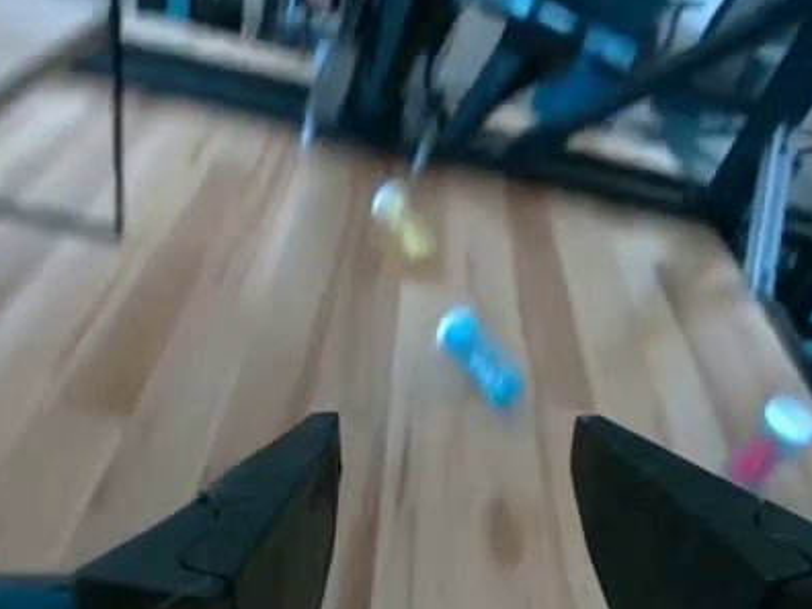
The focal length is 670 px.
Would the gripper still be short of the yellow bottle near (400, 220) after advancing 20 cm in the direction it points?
Yep.
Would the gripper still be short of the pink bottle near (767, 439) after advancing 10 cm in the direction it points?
Yep.
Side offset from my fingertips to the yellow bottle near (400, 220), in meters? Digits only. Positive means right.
-0.02
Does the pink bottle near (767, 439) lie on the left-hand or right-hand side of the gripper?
right
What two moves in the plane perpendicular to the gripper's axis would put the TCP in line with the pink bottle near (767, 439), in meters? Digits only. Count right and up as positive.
(0.19, -0.13)
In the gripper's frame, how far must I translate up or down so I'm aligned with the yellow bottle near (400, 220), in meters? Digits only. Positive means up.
-0.04
